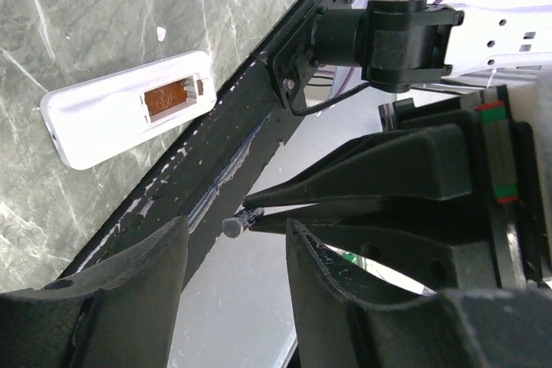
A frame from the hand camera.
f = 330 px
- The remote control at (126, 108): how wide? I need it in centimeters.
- Approximately 4.8 cm.
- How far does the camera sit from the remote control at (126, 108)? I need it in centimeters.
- Approximately 21.2 cm.
